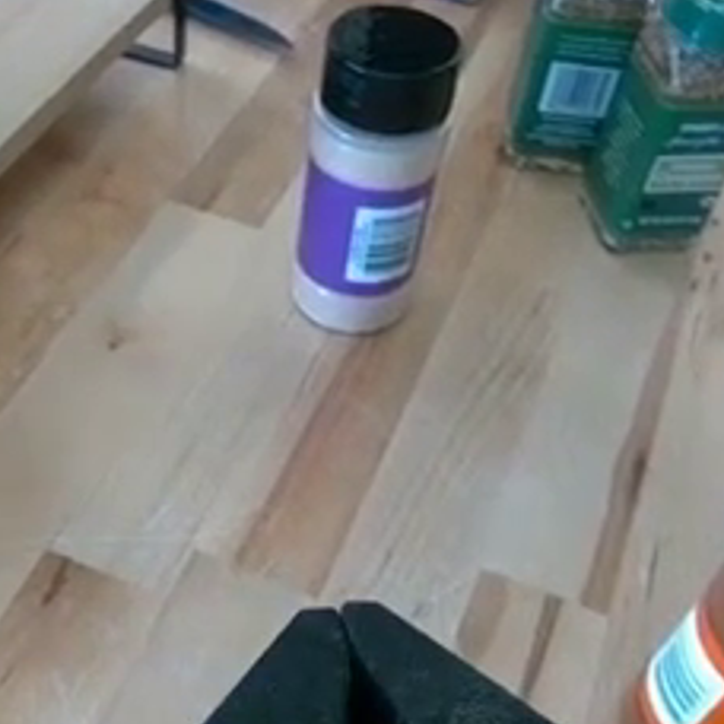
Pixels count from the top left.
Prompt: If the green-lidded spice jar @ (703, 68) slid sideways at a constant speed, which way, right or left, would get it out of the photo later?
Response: left

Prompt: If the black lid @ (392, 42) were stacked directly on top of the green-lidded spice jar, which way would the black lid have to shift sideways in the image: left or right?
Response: right

